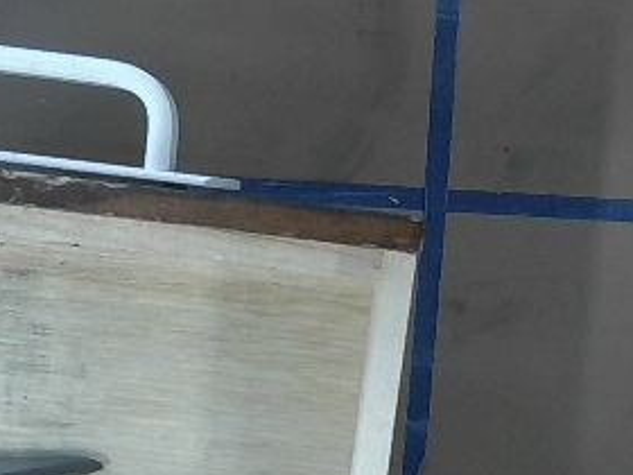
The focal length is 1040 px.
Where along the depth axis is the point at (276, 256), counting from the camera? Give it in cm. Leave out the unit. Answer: 28.7
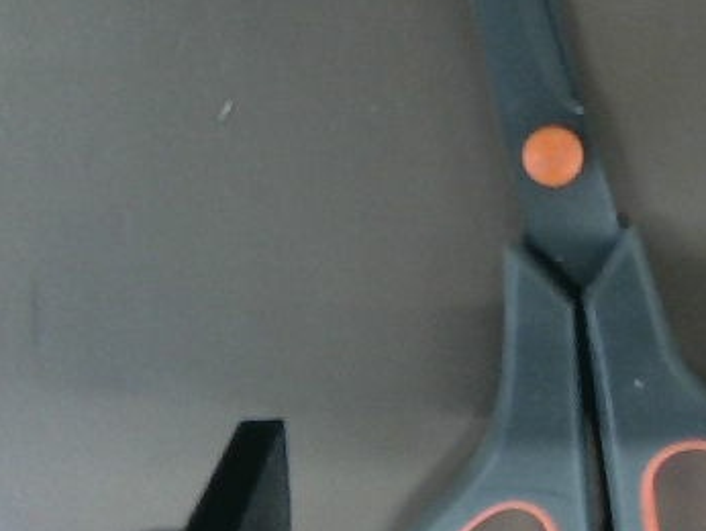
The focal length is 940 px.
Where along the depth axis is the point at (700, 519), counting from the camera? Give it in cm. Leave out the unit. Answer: 17.4
